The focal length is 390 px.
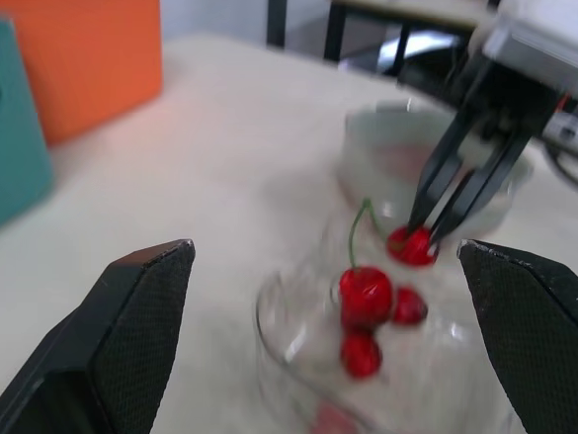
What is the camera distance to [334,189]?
430mm

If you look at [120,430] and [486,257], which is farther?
[486,257]

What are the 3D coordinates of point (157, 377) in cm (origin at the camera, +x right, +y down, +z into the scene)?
(-2.5, 3.1, 7.4)

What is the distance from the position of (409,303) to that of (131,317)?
0.244m

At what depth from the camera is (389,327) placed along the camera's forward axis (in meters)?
0.290

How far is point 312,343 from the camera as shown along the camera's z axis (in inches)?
10.94

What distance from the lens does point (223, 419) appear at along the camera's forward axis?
9.11 inches

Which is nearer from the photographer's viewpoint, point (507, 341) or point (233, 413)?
point (507, 341)

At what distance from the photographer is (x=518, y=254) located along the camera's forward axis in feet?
0.261

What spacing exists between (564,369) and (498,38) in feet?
0.407

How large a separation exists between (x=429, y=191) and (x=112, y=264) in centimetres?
18.9

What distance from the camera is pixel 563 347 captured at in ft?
0.205

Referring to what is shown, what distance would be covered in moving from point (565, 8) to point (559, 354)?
0.412 ft

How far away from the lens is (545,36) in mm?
133

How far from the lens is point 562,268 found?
7.2 centimetres

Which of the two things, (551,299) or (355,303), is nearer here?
(551,299)

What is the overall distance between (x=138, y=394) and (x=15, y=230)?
0.377 metres

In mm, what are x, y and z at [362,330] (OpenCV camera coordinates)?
(51, 79, 266)

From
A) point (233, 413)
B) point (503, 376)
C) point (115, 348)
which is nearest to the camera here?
point (115, 348)

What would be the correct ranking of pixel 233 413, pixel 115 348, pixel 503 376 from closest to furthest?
pixel 115 348, pixel 503 376, pixel 233 413

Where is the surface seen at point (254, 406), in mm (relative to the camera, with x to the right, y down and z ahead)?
(-21, 118, 239)

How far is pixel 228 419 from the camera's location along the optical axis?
0.231 m

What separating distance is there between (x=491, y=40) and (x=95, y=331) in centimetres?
16.0
